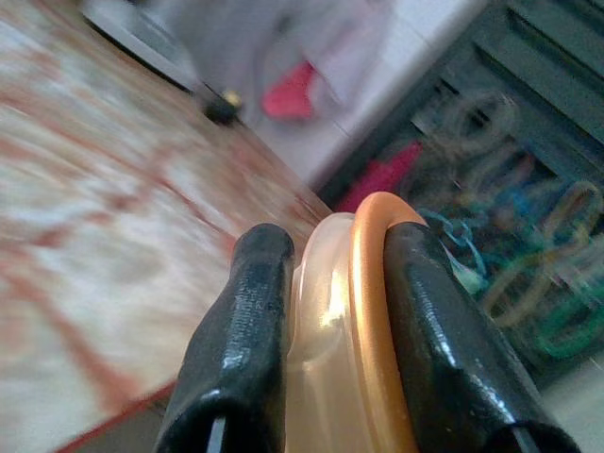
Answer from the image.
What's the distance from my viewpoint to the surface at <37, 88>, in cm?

40.8 centimeters

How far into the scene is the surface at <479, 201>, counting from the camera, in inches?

37.5 inches

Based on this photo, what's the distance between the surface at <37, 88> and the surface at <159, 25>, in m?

0.518 meters

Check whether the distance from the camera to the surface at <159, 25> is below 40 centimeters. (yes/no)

no

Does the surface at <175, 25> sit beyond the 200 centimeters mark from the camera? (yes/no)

no

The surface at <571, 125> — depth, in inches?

36.6 inches

